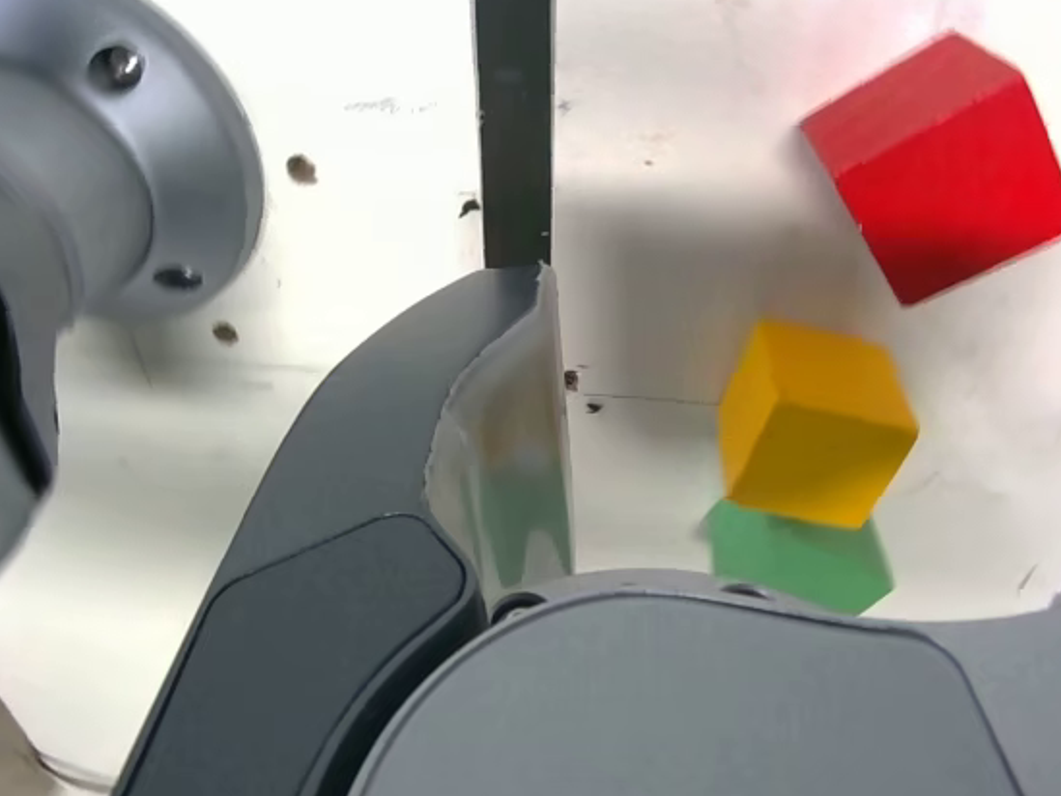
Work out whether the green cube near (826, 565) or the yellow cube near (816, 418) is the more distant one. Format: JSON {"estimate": "green cube"}
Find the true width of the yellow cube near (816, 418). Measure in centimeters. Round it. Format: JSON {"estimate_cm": 6}
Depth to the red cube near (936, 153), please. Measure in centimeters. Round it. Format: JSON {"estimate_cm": 16}
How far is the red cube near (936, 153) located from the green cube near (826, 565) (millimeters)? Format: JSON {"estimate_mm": 131}
